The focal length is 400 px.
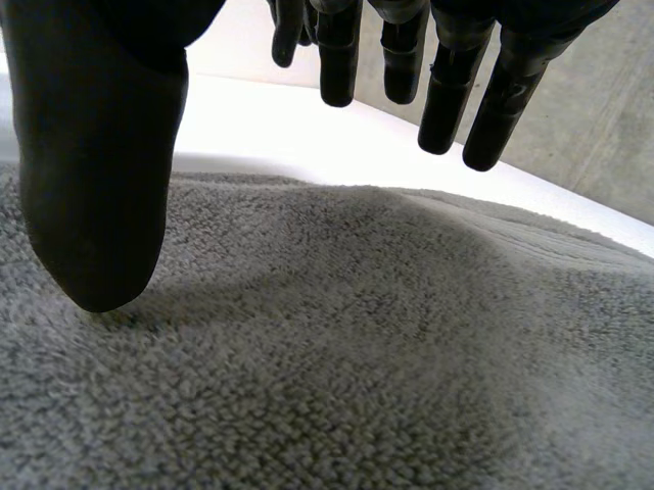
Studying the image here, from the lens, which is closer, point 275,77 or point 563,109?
point 563,109

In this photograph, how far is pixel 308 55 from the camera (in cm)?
85.5

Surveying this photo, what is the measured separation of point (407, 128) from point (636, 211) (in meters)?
0.369

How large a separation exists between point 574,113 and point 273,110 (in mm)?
440

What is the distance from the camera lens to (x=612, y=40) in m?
0.537

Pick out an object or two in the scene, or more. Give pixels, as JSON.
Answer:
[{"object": "towel", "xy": [337, 348]}]

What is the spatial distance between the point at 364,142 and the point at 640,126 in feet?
1.203

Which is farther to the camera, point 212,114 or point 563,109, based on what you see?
point 563,109

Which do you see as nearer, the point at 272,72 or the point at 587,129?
the point at 587,129

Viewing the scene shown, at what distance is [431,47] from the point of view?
73.2 centimetres

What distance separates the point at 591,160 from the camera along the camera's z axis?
0.577 m

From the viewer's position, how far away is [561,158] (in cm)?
60.5

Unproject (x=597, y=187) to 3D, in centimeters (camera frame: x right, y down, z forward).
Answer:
(39.5, -7.9, 57.6)

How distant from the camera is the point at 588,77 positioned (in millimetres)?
564

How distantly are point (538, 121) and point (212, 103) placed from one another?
0.490 meters

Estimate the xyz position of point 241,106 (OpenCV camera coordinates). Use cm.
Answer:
(-11.4, -18.8, 55.9)

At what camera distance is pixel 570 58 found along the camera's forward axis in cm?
57.6

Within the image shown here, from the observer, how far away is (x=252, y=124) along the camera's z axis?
0.490 metres
